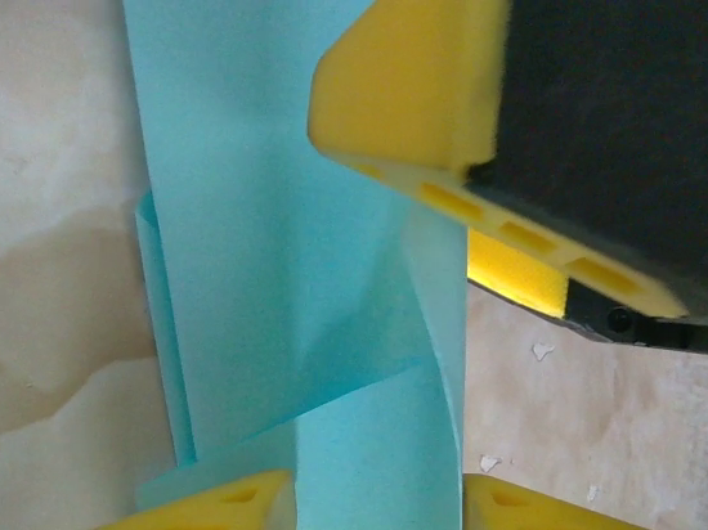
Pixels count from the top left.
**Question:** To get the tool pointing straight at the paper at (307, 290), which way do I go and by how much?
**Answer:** Left 0.014 metres and up 0.032 metres

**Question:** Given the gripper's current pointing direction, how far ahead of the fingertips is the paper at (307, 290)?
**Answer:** ~0.022 metres

